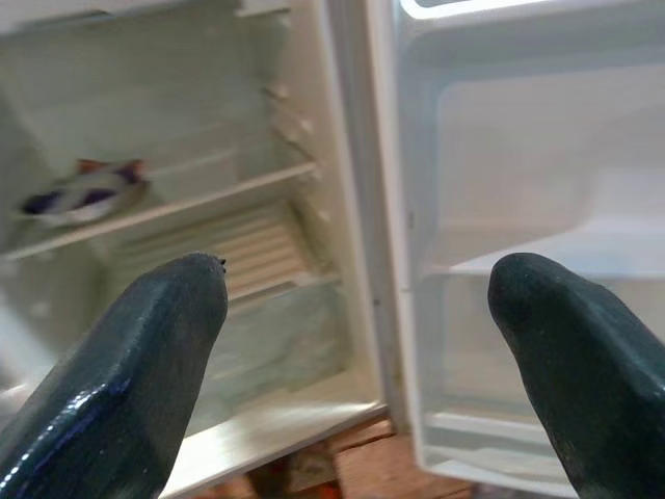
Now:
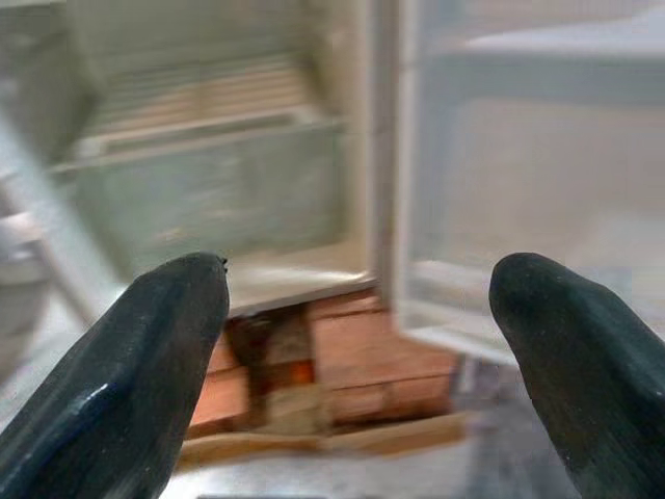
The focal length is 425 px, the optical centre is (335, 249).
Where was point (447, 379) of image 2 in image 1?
[468, 491]
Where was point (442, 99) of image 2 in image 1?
[434, 302]
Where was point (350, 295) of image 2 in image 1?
[366, 423]
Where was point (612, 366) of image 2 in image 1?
on the gripper
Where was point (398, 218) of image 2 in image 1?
[408, 384]
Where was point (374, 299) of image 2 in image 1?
[388, 423]
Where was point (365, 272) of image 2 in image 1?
[376, 401]
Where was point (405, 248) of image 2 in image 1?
[418, 406]
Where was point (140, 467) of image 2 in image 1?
on the gripper
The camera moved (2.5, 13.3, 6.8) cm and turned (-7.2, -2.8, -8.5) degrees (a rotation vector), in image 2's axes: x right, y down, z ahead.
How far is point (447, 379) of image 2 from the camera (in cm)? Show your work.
Match in image 1: (468, 491)
Lens distortion: small
Corrected for the turn = (468, 491) rotated by (7.2, 2.8, 8.5) degrees = (450, 445)
Parallax in y = 445 - 379 = 66 px
Pixels from centre = 445 - 249 = 196 px
Depth = (focal length · move down - pixels from centre · move ahead) / parallax = (425 · 13.3 - 196 · 6.8) / 66 = (5652.5 - 1332.8) / 66 = 4319.7 / 66 = 65.5 cm
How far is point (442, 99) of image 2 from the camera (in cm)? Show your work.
Match in image 1: (434, 302)
Lens distortion: small
Corrected for the turn = (434, 302) rotated by (7.2, 2.8, 8.5) degrees = (450, 264)
Parallax in y = 264 - 99 = 165 px
Pixels from centre = 264 - 249 = 15 px
Depth = (focal length · move down - pixels from centre · move ahead) / parallax = (425 · 13.3 - 15 · 6.8) / 165 = (5652.5 - 102) / 165 = 5550.5 / 165 = 33.6 cm
